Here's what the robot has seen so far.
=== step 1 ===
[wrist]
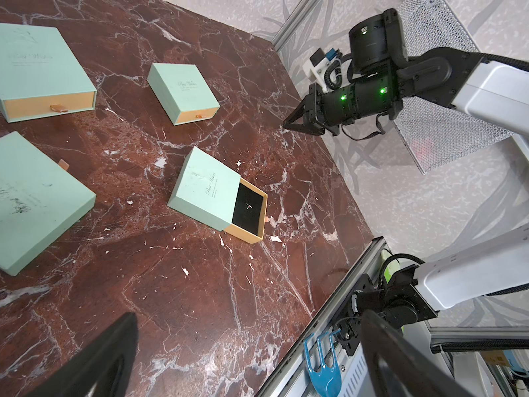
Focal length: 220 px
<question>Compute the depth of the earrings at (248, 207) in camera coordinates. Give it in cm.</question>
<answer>38.9</answer>
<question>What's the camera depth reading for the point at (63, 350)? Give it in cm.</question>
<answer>19.5</answer>
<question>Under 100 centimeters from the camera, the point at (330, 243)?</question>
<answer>yes</answer>
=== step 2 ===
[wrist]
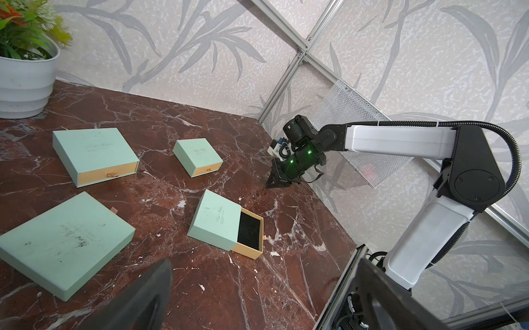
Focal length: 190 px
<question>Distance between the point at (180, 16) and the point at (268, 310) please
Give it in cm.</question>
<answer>70.0</answer>
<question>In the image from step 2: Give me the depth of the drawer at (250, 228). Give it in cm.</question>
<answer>42.9</answer>
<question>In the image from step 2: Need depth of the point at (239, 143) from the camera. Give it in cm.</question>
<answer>70.4</answer>
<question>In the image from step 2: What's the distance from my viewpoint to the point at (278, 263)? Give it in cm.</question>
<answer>43.9</answer>
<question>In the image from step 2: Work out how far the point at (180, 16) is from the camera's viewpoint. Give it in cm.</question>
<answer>50.8</answer>
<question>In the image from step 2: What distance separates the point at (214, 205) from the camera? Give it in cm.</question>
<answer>39.5</answer>
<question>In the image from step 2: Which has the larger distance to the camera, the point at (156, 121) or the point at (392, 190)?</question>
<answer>point at (392, 190)</answer>
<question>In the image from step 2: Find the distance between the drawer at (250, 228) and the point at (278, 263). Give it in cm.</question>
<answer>10.7</answer>
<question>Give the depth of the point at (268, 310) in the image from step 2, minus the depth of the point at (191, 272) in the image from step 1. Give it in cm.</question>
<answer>4.8</answer>
